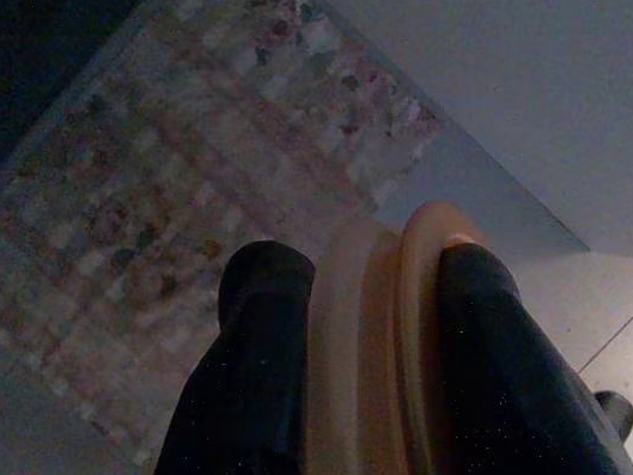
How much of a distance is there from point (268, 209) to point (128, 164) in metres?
0.206

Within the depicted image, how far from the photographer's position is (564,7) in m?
0.298

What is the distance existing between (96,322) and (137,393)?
117 mm

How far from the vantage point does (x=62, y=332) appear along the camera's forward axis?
0.699 m

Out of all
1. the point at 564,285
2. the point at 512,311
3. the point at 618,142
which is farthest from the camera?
the point at 564,285

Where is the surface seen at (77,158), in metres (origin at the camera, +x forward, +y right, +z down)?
(0.686, -0.334, -0.110)

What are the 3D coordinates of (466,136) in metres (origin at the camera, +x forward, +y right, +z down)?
(0.648, 0.203, -0.136)

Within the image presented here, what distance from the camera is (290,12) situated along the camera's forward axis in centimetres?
66.0

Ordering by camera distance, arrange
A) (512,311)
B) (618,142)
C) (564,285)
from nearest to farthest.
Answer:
1. (512,311)
2. (618,142)
3. (564,285)

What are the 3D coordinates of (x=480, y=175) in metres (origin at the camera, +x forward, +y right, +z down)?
(0.655, 0.226, -0.085)

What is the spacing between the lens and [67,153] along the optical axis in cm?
68.6

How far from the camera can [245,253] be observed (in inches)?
4.04

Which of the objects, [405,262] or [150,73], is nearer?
[405,262]

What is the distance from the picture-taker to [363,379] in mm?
64

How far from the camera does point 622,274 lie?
654 mm

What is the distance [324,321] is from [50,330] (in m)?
0.745

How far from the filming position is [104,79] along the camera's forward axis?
67.9cm

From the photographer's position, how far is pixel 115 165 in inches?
26.93

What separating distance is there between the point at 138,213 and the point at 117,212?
29 millimetres

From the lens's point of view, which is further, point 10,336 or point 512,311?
point 10,336

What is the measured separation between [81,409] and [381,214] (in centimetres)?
51.5

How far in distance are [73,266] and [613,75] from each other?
678mm
